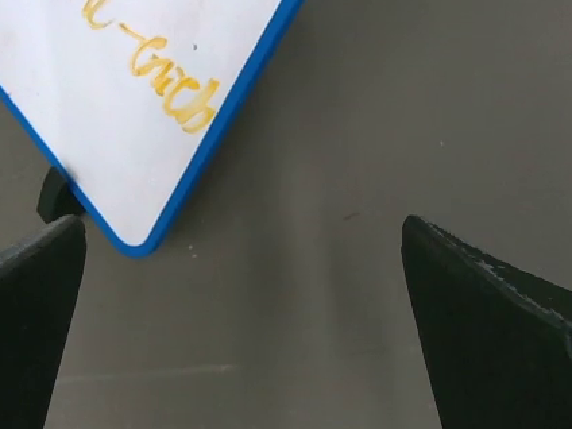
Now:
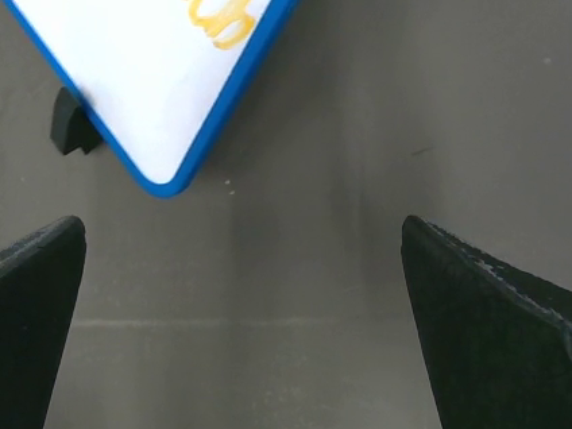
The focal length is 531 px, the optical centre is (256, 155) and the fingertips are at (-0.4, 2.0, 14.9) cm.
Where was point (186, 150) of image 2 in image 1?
[158, 215]
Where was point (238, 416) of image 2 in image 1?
out of view
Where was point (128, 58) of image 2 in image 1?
[111, 141]
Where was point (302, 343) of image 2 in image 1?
[255, 386]
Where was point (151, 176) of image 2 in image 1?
[127, 239]
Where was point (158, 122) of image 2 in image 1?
[134, 192]
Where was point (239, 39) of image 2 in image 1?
[203, 125]
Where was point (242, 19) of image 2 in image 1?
[204, 111]
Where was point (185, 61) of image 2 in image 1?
[158, 143]
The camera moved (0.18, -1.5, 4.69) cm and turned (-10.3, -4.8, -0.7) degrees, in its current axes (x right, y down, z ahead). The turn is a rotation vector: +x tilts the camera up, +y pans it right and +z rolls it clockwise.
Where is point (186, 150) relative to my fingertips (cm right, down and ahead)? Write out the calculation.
Same point in image 1: (158, 215)
Lens distortion: small
Corrected for the turn = (158, 215) rotated by (10.3, 4.8, 0.7) degrees = (204, 118)
Parallax in y = 118 - 150 = -32 px
Pixels from centre = 118 - 155 = -37 px
Depth = (focal length * move down - pixels from centre * move ahead) / parallax = (531 * (-1.5) - (-37) * 4.69) / (-32) = (-796.5 - (-173.53)) / (-32) = -622.97 / (-32) = 19.5 cm
Right of the camera = (x - centre x) * depth / focal length = (186 - 256) * 19.5 / 531 = -2.6 cm
Down from the camera = (y - centre y) * depth / focal length = (150 - 155) * 19.5 / 531 = -0.2 cm
Offset = (right, down, depth) - fingertips = (-2.6, -0.2, 19.5) - (-0.4, 2.0, 14.9) = (-2.2, -2.2, 4.6) cm
Between the fingers? no
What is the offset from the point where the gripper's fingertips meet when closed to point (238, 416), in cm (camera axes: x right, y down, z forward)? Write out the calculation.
Same point in image 1: out of view, so can't triangulate
Depth by eye ~ 22.2 cm
Right of the camera = (x - centre x) * depth / focal length = (238 - 256) * 22.2 / 531 = -0.8 cm
Down from the camera = (y - centre y) * depth / focal length = (416 - 155) * 22.2 / 531 = 10.9 cm
Offset = (right, down, depth) - fingertips = (-0.8, 10.9, 22.2) - (-0.4, 2.0, 14.9) = (-0.4, 8.9, 7.3) cm
Between the fingers? no
